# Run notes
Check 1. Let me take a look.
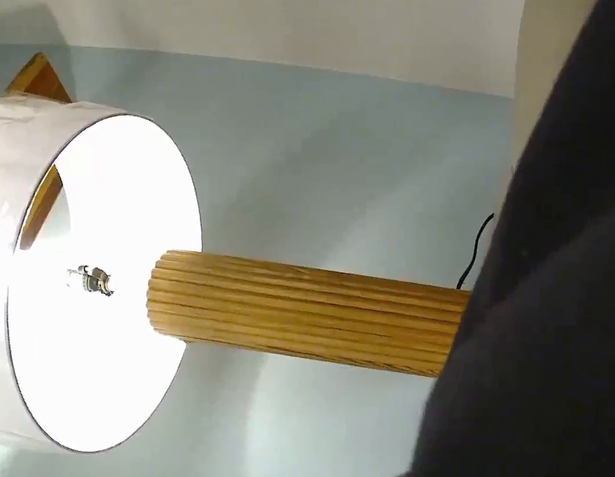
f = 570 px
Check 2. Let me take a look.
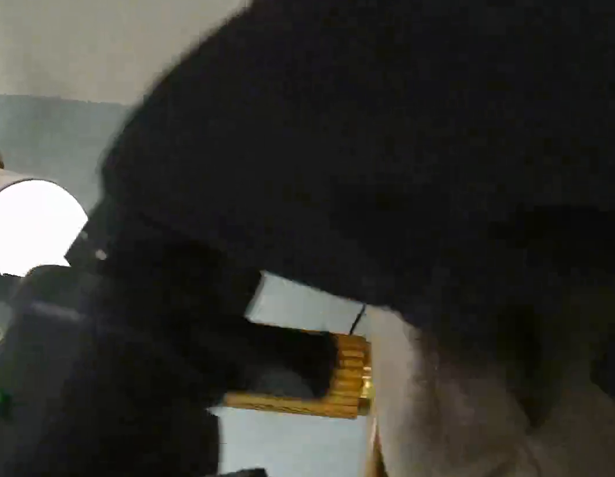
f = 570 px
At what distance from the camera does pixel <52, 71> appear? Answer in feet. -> 5 feet
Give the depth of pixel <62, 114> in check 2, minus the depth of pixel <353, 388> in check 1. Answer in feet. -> 2 feet
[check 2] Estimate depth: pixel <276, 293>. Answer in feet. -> 4 feet
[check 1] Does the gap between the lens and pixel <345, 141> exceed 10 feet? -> No
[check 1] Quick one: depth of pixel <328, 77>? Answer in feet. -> 5 feet
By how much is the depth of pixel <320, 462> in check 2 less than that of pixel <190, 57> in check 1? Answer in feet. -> 2 feet
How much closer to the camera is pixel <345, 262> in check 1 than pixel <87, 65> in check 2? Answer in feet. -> 1 foot
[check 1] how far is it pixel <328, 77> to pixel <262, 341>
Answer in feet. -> 3 feet
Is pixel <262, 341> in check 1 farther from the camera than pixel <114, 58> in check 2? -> No
